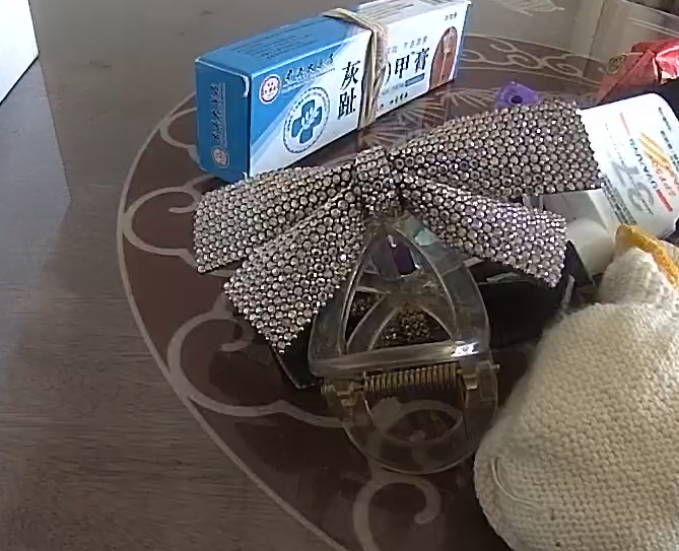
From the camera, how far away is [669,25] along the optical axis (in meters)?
0.464

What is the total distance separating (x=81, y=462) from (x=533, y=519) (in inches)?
3.75

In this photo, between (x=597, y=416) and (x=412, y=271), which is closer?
(x=597, y=416)

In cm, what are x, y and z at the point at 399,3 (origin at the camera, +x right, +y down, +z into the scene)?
(2.6, -11.2, 23.9)

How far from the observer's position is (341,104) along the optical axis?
21.5 centimetres

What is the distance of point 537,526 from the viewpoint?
0.102m

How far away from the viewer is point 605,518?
0.096 m

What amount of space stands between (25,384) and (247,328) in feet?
0.190

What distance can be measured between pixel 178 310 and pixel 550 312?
0.093 metres

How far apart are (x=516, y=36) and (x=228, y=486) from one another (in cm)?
32.6

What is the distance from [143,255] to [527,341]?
109mm

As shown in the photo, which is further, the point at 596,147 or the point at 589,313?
the point at 596,147

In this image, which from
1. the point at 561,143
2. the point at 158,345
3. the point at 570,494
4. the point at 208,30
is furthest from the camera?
the point at 208,30

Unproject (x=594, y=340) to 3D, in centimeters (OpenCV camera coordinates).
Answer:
(4.9, 1.0, 11.2)

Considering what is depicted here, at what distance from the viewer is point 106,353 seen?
148 millimetres

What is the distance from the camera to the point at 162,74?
27.2 centimetres

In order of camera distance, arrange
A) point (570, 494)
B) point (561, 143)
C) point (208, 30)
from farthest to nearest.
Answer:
point (208, 30), point (561, 143), point (570, 494)

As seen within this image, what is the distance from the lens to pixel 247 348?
0.500 feet

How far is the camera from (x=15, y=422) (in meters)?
0.130

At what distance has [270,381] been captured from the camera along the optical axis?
146mm

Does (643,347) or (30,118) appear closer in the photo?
(643,347)

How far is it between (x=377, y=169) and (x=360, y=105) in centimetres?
11.8

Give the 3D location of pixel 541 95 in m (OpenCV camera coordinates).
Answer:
(0.098, -0.090, 0.287)
